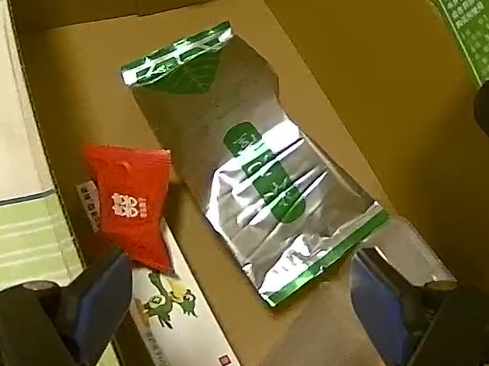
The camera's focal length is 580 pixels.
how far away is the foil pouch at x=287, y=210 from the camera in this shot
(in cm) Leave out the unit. 30.2
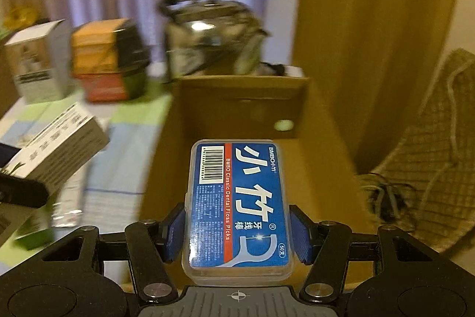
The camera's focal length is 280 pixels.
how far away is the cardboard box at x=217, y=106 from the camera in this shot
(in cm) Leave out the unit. 45.6
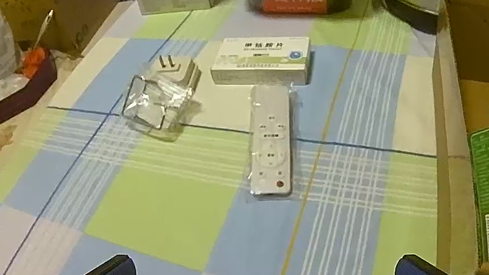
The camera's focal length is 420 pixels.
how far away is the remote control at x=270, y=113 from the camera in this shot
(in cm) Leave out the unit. 46.2
